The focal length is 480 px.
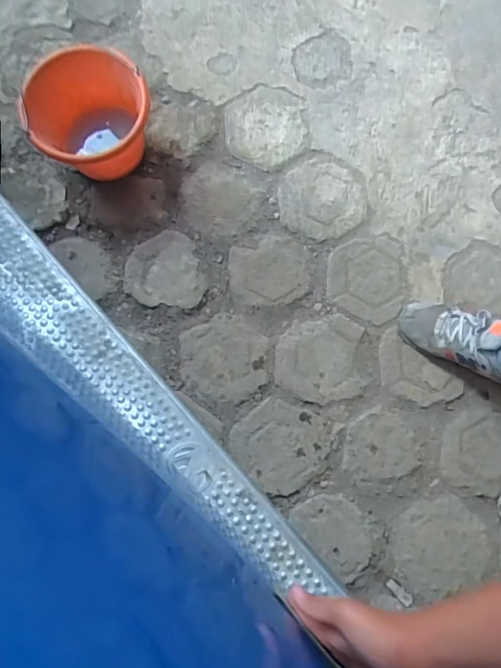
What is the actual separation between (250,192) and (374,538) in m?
0.744

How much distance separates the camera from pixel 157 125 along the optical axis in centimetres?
108.0

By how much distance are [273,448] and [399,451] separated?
0.239 metres

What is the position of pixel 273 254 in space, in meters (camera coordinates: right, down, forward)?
(0.049, -0.167, 1.014)

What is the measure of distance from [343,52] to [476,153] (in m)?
0.389

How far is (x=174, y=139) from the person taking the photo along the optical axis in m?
1.074

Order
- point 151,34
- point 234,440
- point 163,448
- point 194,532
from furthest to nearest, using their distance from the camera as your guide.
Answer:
point 151,34 → point 234,440 → point 163,448 → point 194,532

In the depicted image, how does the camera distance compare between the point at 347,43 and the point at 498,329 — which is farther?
the point at 347,43

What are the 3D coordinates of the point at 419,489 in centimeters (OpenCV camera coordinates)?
(32.4, 29.7, 91.9)

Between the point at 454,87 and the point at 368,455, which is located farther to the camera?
the point at 454,87

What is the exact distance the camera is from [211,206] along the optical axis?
1044 millimetres

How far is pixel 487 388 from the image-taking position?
3.112 feet

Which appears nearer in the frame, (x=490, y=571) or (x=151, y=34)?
(x=490, y=571)

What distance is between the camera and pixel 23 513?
52.9 cm

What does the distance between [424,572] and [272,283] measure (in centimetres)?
61.7

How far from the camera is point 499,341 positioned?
2.696ft

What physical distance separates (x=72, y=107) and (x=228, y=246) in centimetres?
43.6

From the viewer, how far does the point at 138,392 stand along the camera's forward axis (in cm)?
77.0

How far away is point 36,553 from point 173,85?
1017 mm

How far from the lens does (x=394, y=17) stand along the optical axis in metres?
1.146

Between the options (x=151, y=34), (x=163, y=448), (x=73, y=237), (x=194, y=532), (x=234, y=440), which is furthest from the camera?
(x=151, y=34)

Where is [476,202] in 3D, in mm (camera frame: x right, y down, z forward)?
(488, -284, 1039)

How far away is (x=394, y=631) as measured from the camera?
0.363m
